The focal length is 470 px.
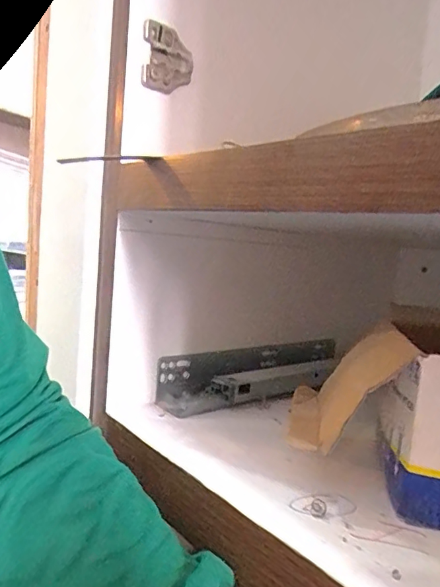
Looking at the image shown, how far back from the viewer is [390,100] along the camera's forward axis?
0.246 m

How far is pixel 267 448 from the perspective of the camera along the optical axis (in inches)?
14.75

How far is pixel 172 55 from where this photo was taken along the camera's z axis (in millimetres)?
414

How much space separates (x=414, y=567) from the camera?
0.244 meters

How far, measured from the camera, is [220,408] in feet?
1.445

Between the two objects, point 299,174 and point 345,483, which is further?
point 345,483

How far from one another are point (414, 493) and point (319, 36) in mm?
293

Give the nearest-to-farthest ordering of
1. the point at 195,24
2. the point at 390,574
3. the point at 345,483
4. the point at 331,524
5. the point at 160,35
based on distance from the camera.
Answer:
the point at 390,574 → the point at 331,524 → the point at 345,483 → the point at 160,35 → the point at 195,24

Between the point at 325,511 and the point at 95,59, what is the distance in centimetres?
40.5

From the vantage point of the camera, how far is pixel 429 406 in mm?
278

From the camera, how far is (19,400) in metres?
0.313

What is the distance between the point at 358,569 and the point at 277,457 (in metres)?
0.126

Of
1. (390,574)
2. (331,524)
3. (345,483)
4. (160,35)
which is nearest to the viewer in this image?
(390,574)

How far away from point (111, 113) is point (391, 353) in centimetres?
30.1

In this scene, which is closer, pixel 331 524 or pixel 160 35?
pixel 331 524

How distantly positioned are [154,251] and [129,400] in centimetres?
13.8

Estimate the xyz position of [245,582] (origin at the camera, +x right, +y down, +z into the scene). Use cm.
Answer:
(1.5, 17.0, 27.7)

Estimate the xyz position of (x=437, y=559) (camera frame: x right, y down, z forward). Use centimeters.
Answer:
(11.7, 14.3, 25.2)

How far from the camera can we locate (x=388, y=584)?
0.232 metres

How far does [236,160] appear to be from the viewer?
0.952ft

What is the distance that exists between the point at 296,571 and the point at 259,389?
219 millimetres

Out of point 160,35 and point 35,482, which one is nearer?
point 35,482

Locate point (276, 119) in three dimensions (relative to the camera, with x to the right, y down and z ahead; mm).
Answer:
(46, -142, 386)
